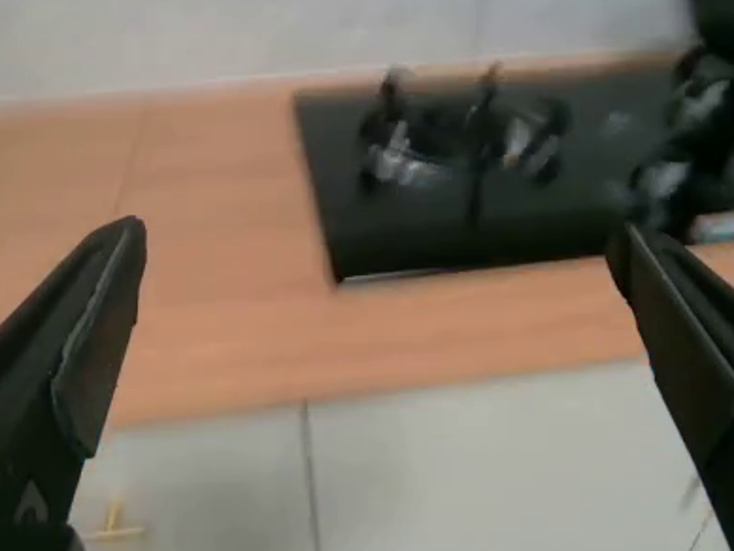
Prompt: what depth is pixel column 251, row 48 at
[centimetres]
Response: 80.7 centimetres

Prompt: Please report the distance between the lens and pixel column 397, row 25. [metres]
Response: 0.833 metres

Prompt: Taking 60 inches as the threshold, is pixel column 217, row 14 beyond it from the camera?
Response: No

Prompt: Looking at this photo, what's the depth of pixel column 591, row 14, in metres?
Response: 0.886 metres

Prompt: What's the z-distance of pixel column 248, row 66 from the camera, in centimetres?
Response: 82.1 centimetres

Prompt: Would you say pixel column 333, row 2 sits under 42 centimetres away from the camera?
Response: No

